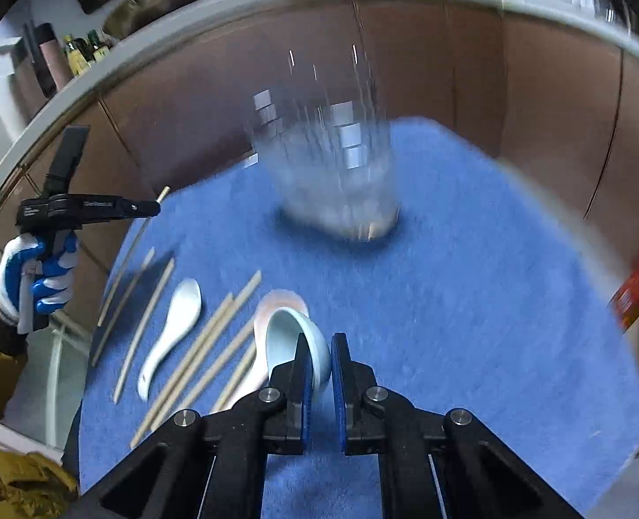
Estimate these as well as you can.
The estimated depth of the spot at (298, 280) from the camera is 22.5cm.
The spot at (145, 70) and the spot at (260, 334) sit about 54.5cm from each other.
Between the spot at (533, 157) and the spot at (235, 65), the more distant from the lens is the spot at (533, 157).
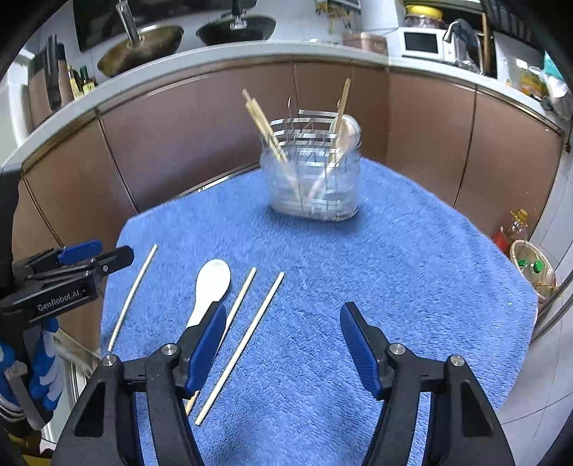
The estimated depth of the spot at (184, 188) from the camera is 54.1cm.
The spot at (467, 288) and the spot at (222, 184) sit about 49.4cm from each other.
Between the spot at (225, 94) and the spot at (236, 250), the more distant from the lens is the spot at (225, 94).
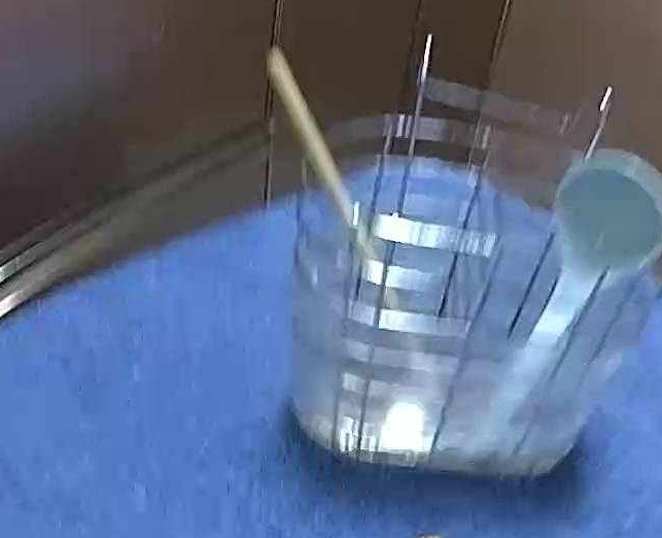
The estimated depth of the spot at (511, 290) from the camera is 24.5cm.
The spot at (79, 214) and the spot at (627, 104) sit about 88.5cm from each other.
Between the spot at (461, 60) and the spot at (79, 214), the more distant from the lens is the spot at (461, 60).
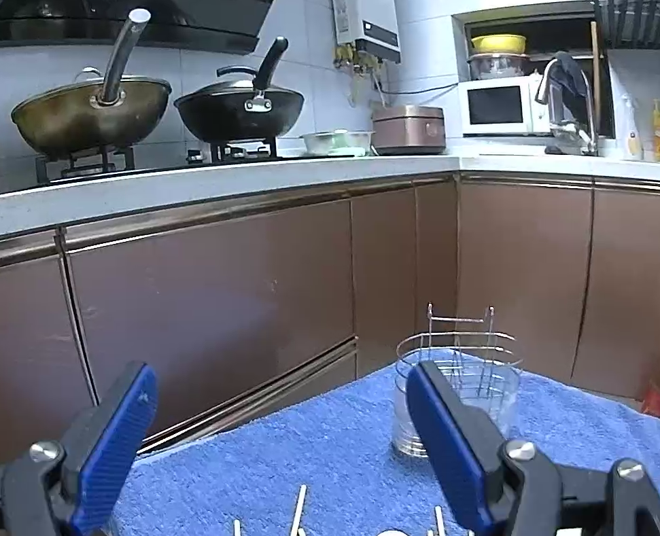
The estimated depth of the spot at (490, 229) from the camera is 124.8cm.
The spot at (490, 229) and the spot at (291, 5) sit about 110.7cm from each other.
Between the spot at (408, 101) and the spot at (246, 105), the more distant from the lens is the spot at (408, 101).
